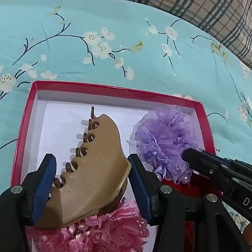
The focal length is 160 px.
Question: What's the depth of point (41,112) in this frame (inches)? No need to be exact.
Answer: Estimated at 6in.

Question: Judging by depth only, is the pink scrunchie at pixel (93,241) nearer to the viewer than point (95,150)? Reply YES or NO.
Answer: YES

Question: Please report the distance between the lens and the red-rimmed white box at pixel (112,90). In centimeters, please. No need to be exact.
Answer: That's 17cm.

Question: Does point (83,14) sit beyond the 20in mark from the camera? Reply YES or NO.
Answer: NO

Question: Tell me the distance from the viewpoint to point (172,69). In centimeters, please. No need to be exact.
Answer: The camera is 23cm from point (172,69).

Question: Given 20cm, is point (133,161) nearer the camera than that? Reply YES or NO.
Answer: YES

